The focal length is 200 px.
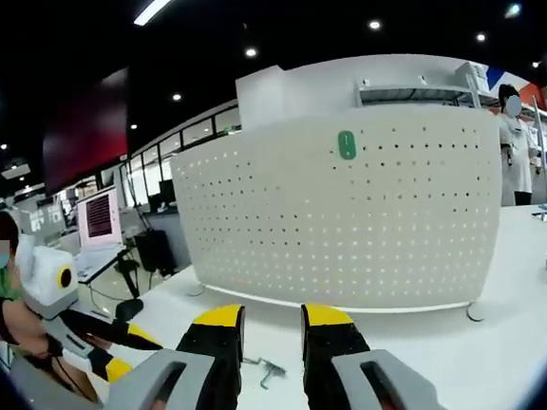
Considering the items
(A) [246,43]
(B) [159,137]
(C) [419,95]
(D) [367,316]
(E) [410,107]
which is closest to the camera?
(E) [410,107]

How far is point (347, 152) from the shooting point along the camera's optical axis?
0.944 feet

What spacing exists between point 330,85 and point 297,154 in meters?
2.65

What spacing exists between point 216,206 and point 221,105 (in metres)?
3.93

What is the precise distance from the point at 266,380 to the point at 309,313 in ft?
0.80

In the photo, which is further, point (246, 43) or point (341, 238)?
point (246, 43)

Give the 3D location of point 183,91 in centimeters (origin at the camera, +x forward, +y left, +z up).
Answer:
(310.1, 169.5, 217.4)

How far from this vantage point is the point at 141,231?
2596mm

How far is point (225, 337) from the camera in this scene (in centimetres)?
6.6

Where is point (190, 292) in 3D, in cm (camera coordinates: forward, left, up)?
(49.3, 23.5, -24.6)

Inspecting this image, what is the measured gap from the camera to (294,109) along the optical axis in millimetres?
2603

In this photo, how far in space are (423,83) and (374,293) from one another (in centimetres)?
233.0

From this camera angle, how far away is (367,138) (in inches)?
10.59

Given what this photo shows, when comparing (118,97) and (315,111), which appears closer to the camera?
(118,97)

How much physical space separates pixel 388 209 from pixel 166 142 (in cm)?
544.2

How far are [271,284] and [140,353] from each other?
0.33m

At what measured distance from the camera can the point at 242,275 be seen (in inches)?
17.36

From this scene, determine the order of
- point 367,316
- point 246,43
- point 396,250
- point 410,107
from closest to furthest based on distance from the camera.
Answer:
point 410,107
point 396,250
point 367,316
point 246,43

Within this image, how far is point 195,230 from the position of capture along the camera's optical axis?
0.48 meters

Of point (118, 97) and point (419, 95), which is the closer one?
point (118, 97)

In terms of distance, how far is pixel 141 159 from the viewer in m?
4.99

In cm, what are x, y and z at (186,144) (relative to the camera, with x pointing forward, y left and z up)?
(425.6, 203.1, 142.9)

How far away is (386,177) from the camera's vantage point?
0.27 m
